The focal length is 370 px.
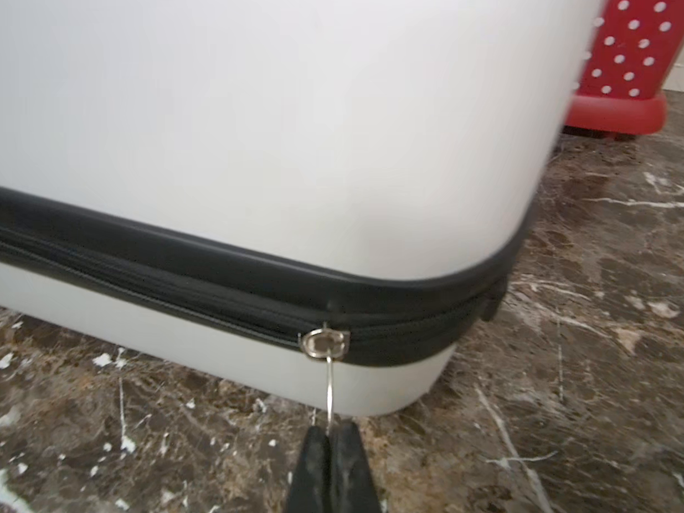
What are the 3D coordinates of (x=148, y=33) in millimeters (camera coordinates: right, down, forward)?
(-41, -44, 75)

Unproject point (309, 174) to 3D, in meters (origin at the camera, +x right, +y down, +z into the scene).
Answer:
(-0.008, -0.018, 0.086)

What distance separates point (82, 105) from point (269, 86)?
0.05m

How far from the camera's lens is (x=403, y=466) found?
0.19 meters

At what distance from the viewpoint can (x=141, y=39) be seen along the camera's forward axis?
0.08 metres

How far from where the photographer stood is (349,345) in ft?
0.40

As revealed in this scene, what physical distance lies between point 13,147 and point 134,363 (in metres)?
0.15

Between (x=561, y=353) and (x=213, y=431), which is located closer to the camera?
(x=213, y=431)

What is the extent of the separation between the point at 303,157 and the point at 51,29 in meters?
0.06

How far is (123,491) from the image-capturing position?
185 mm

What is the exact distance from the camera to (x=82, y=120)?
9.3cm

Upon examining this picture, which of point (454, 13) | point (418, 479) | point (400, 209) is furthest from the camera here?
point (418, 479)

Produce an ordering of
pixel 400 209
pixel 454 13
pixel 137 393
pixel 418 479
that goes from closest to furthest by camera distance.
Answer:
pixel 454 13, pixel 400 209, pixel 418 479, pixel 137 393

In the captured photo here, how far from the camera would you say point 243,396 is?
0.694ft

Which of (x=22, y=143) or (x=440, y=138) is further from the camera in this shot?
(x=22, y=143)

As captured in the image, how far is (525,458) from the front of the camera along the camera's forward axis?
190mm

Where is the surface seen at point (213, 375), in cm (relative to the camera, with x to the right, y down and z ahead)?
(-7.5, 6.4, 22.0)

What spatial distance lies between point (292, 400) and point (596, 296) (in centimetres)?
20.1

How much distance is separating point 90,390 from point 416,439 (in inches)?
7.31

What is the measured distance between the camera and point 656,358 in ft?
0.72

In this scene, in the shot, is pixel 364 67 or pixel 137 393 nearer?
pixel 364 67

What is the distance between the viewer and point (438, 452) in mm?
192
